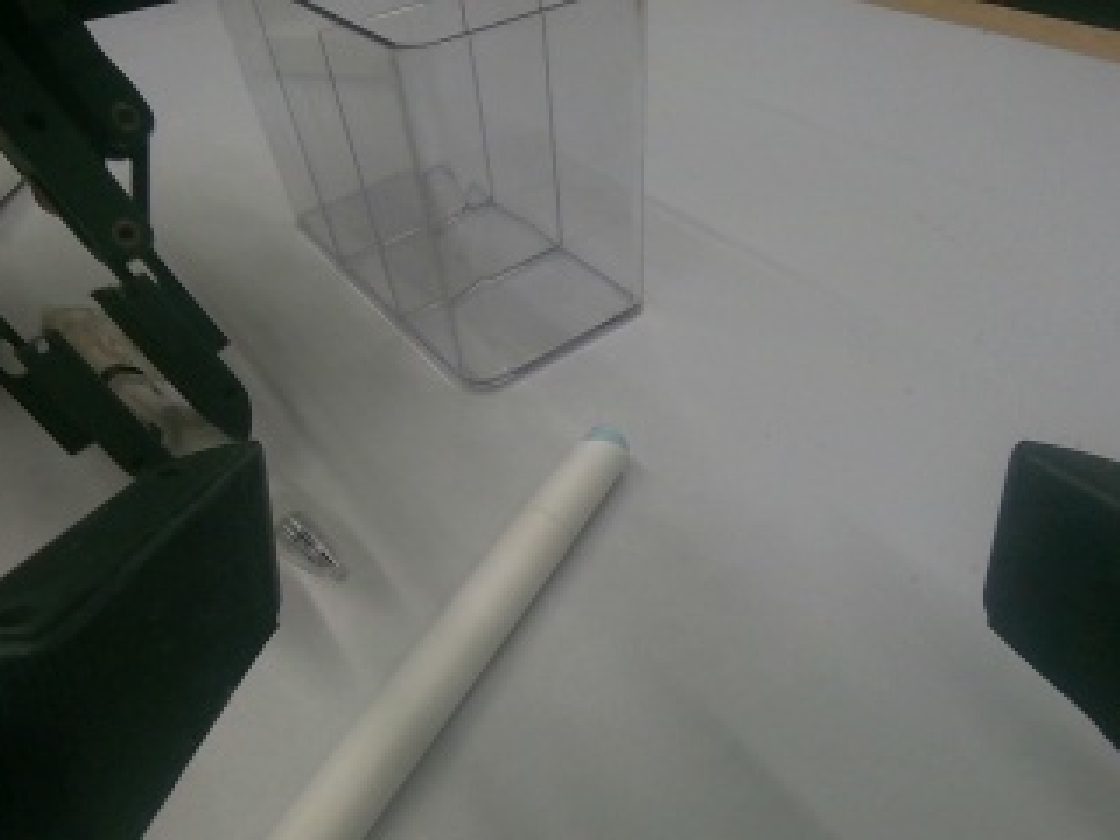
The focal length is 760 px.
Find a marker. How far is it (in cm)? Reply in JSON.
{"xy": [474, 631], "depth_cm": 13.8}
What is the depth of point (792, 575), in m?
0.15
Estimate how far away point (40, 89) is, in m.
0.14
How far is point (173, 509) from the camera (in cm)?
6.9
